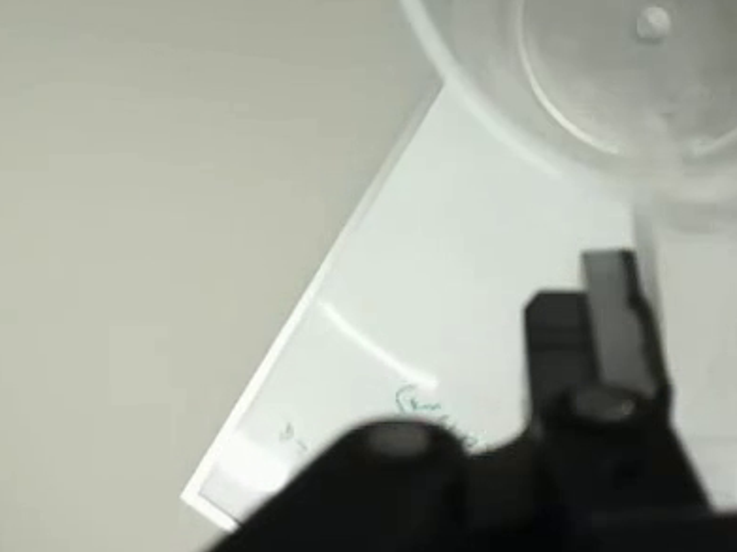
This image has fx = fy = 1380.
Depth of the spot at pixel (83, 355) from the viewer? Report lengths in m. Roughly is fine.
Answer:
Maybe 2.84 m.
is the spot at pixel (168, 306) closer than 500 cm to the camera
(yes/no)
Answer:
yes
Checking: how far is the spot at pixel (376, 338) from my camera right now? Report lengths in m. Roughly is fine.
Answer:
It's roughly 2.59 m from the lens.
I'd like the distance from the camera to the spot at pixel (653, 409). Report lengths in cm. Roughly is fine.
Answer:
Looks like 13 cm.
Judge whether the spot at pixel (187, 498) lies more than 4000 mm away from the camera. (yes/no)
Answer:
no
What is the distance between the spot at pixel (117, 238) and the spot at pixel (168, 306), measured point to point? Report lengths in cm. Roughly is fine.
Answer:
17 cm or so.
